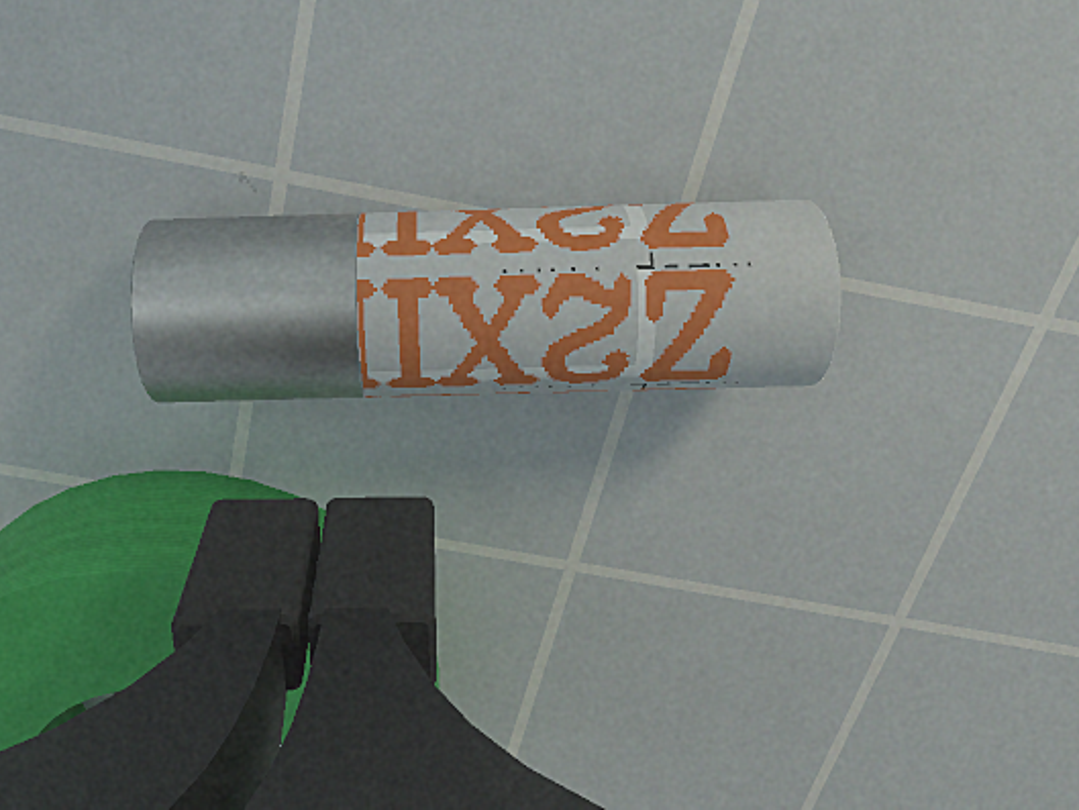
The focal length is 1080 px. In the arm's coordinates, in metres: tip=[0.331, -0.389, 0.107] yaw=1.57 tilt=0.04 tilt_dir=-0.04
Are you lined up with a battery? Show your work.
Battery: at (486, 300)
Where the gripper would land: (344, 386)
Error right in the picture ≈ 0.015 m
Error up in the picture ≈ 0.018 m
Picture right, in the arm's axes = (cos(yaw), sin(yaw)) = (cos(1.57), sin(1.57)) = (0.001, 1.000)
Picture up, in the arm's axes = (-sin(yaw), cos(yaw)) = (-1.000, 0.001)
Move = error right · picture right + error up · picture up = 0.015 · (0.001, 1.000) + 0.018 · (-1.000, 0.001) = (-0.018, 0.015) m
Target = tip + move = (0.331, -0.389) + (-0.018, 0.015) = (0.313, -0.374) m
Distance to move = √((-0.018)² + 0.015²) = 0.023 m
Lined up (within 0.02 m)? 0.023 ≥ 0.02, so no
